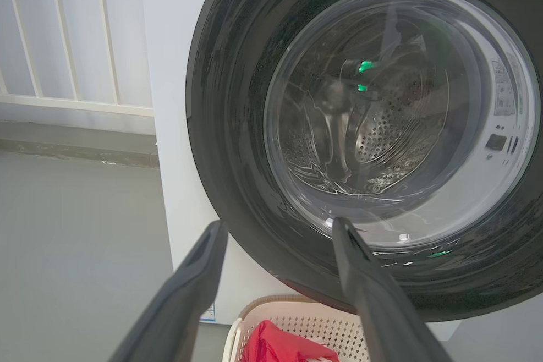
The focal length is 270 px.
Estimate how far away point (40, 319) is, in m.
0.480
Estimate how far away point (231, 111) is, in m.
0.335
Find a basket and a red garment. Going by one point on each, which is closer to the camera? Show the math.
Basket: pixel (301, 316), depth ≈ 47.7 cm
Red garment: pixel (277, 351), depth ≈ 37.7 cm
Comparison: 37.7 < 47.7
Closer to the camera: red garment
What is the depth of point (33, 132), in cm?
105.3
